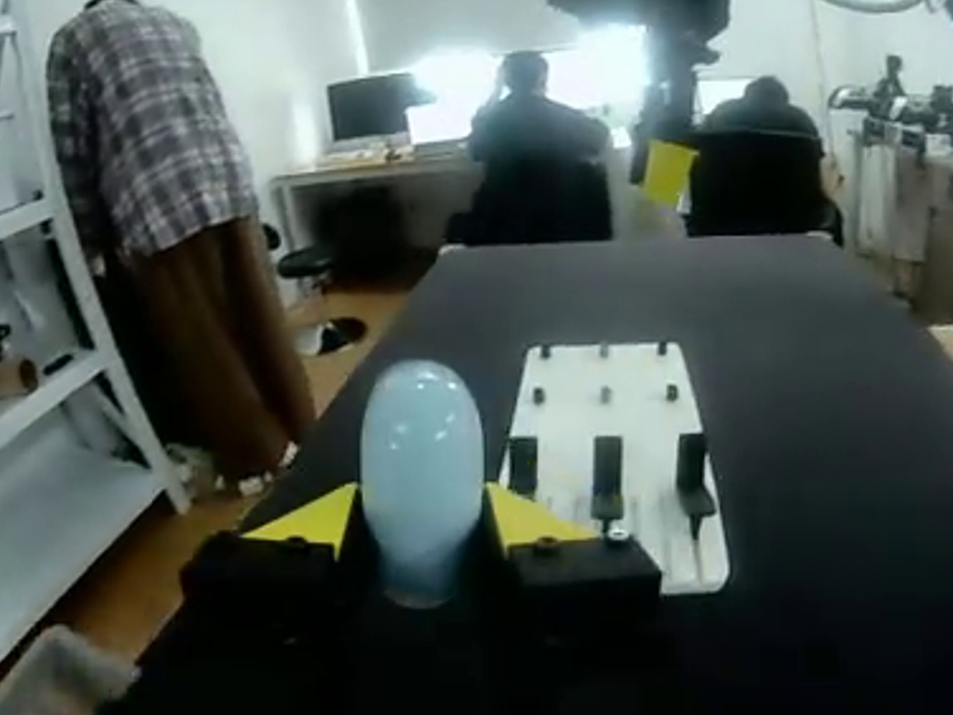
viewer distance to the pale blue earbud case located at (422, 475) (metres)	0.101
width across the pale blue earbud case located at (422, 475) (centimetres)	2.6
